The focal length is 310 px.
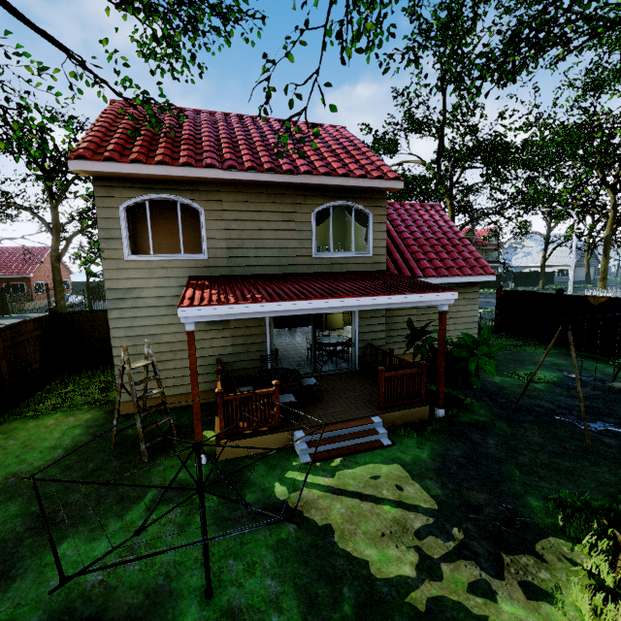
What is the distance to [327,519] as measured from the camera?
470 cm

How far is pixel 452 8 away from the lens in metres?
12.6

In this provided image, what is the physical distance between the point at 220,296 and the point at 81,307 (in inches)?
1430

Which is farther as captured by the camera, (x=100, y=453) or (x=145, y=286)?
(x=145, y=286)

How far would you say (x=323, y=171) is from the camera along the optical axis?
8.57 meters

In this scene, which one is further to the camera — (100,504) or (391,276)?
(391,276)

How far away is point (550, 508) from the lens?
4.66 meters

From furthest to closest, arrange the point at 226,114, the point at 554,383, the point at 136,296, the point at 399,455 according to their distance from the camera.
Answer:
the point at 226,114, the point at 554,383, the point at 136,296, the point at 399,455

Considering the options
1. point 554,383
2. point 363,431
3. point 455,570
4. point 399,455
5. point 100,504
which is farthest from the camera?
point 554,383

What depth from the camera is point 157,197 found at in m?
7.91

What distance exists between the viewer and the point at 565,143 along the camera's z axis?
22.6 ft

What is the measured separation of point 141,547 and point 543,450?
7.35 meters

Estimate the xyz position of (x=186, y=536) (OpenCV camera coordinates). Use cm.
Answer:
(-178, 325, 448)

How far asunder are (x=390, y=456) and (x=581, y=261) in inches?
2500

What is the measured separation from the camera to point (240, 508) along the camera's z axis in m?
4.96

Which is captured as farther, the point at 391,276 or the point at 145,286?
the point at 391,276

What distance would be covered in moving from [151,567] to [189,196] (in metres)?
7.62

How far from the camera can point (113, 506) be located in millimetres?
5062

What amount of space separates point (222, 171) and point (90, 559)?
7.83 metres

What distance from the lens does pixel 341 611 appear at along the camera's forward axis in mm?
3445

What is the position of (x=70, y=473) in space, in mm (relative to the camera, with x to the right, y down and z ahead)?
(-4580, 3118, 5922)

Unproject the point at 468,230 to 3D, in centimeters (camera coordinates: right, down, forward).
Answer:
(2518, -1279, 4959)

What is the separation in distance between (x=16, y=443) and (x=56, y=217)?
55.9 feet
